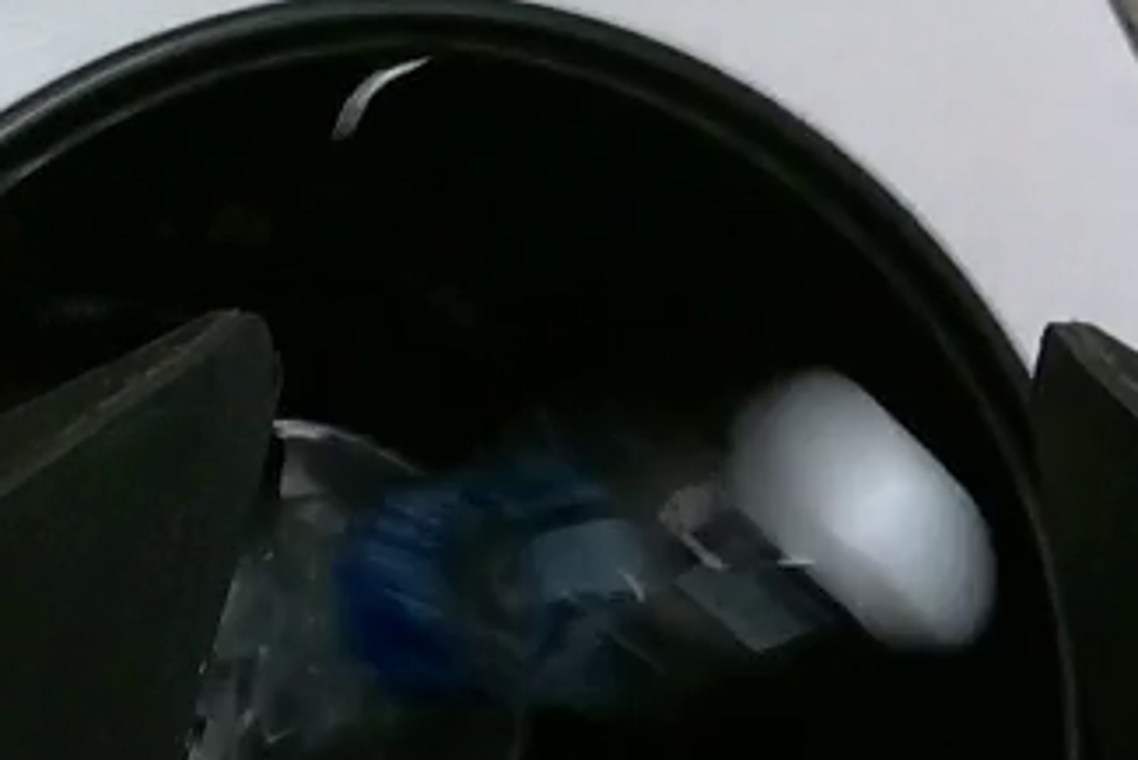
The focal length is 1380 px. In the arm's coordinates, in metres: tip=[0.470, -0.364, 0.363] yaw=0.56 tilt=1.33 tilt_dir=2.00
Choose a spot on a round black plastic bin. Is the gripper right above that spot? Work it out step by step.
Round black plastic bin: pixel (561, 215)
Going straight down, the gripper lands at: (187, 632)
Gap right in the picture ≈ 0.038 m
Gap up in the picture ≈ 0.070 m
Picture right, in the arm's axes = (cos(yaw), sin(yaw)) = (cos(0.56), sin(0.56)) = (0.847, 0.531)
Picture up, in the arm's axes = (-sin(yaw), cos(yaw)) = (-0.531, 0.847)
Move = gap right × picture right + gap up × picture up = 0.038 × (0.847, 0.531) + 0.070 × (-0.531, 0.847) = (-0.005, 0.079) m
New position = tip + move = (0.470, -0.364) + (-0.005, 0.079) = (0.465, -0.285) m
Distance to move = √((-0.005)² + 0.079²) = 0.079 m
Lined up (within 0.02 m)? 0.079 ≥ 0.02, so no
